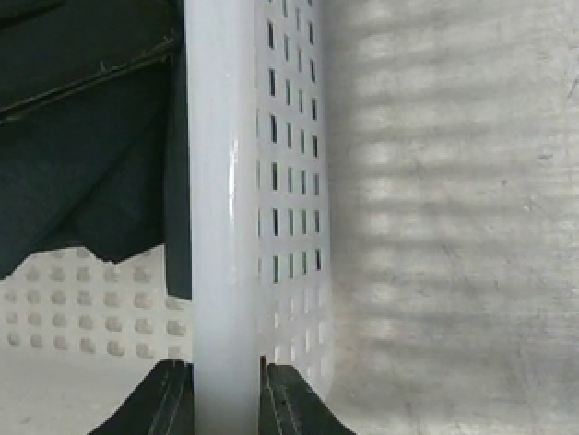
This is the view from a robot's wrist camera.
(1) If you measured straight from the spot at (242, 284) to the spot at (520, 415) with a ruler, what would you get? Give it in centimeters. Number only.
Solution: 11.1
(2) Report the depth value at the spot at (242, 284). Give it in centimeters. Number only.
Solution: 12.3
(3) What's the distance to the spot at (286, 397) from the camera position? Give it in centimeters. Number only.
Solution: 11.4
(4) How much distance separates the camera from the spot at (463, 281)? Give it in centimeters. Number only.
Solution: 20.7
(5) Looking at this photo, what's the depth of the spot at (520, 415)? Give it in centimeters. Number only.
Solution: 19.8
